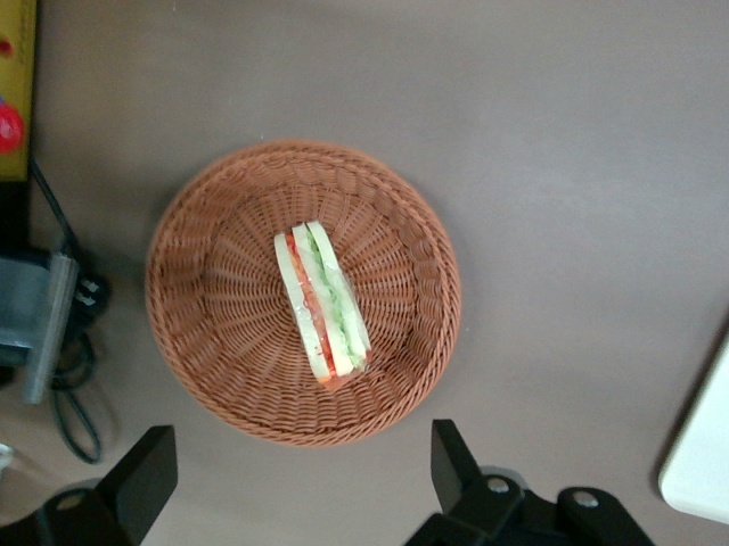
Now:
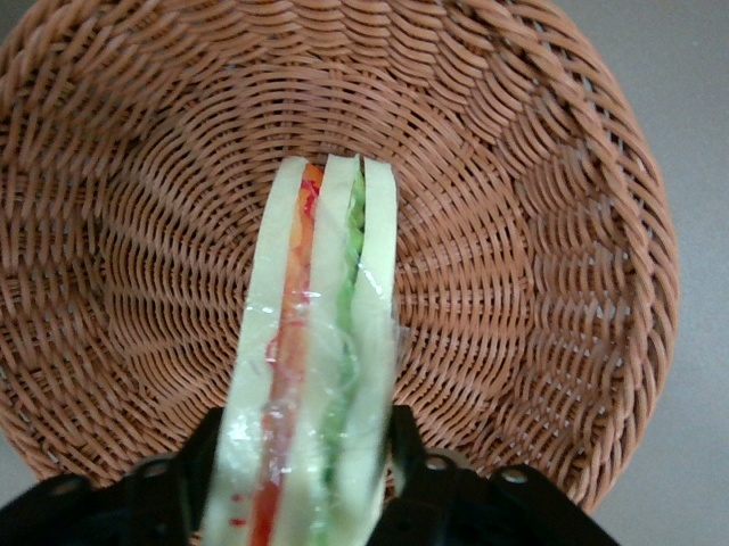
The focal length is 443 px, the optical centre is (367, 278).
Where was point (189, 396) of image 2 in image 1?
[274, 363]
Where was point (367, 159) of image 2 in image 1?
[308, 222]
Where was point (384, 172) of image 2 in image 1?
[316, 225]
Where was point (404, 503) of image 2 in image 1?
on the gripper
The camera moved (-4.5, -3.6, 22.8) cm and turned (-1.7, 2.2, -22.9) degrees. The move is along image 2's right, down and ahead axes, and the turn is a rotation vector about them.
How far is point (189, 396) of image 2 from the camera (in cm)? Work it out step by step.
Match in image 1: (274, 363)
Lens distortion: small
Corrected for the turn = (274, 363) rotated by (1.7, -2.2, 22.9) degrees = (234, 304)
Shift in y = 304 - 396 = -92 px
Pixels from centre = 304 - 278 = 26 px
Depth = (focal length × move down - pixels from centre × move ahead) / shift = (443 × (-3.6) - 26 × 22.8) / (-92) = (-1594.8 - 592.8) / (-92) = -2187.6 / (-92) = 23.8 cm
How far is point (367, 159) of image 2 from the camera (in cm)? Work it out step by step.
Match in image 1: (308, 222)
Lens distortion: small
Corrected for the turn = (308, 222) rotated by (1.7, -2.2, 22.9) degrees = (320, 186)
Shift in x = 320 - 367 = -47 px
Pixels from centre = 320 - 367 = -47 px
Depth = (focal length × move right - pixels from centre × move ahead) / shift = (443 × (-4.5) - (-47) × 22.8) / (-47) = (-1993.5 - (-1071.6)) / (-47) = -921.9 / (-47) = 19.6 cm
